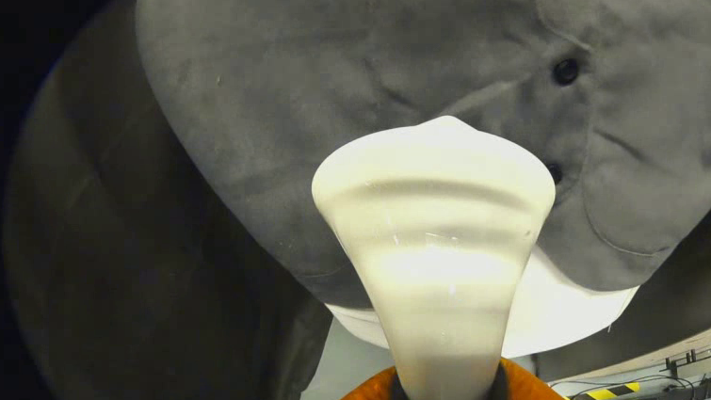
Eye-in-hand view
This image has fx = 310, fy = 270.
Input: Depth reading at pixel (566, 244)?
Output: 169 millimeters.
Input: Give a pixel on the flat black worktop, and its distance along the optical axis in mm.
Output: I can't see the flat black worktop here.
Input: distance from pixel (553, 163) to pixel (683, 173)?
Output: 93 millimeters or so.
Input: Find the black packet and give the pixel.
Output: This image doesn't seem to have a black packet in it.
Input: Find the button placket and give the pixel.
Output: (565, 72)
Input: When you look at this picture and think about how far things are from the camera, which would you say is nearer, the grey shirt at (422, 43) or pixel (292, 158)?
Output: That would be the grey shirt at (422, 43).
